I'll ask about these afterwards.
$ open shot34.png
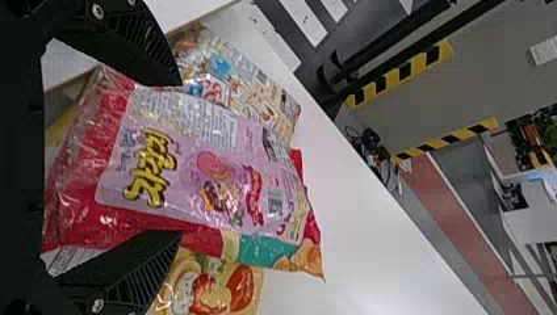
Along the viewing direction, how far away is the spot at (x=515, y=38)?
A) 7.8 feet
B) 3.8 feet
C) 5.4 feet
C
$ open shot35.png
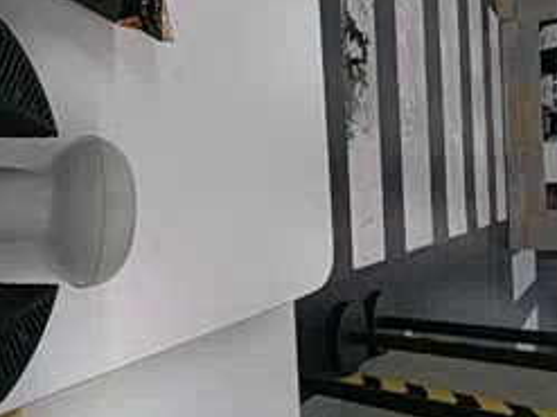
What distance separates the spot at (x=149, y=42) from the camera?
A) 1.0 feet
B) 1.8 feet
A
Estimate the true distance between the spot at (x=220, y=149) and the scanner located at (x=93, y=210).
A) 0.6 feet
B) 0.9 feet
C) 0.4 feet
A
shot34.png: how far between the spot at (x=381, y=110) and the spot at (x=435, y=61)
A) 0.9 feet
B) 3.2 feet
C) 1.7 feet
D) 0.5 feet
C
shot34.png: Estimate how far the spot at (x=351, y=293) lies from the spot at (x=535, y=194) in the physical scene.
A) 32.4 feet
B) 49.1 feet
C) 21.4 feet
C
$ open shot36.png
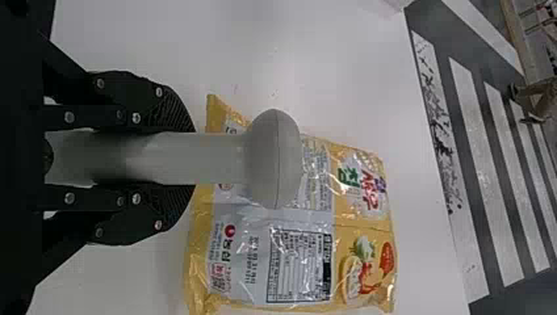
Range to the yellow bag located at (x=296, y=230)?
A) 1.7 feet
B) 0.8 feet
B
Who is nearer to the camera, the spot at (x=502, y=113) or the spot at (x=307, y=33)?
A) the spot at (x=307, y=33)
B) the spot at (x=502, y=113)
A
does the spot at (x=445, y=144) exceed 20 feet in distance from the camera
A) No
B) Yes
A
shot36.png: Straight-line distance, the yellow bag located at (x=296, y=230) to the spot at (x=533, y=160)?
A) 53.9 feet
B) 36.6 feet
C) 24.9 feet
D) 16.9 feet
D
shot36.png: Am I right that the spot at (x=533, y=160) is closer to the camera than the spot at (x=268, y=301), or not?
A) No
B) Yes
A
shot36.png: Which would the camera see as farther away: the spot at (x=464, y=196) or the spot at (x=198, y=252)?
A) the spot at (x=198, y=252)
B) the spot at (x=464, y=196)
B
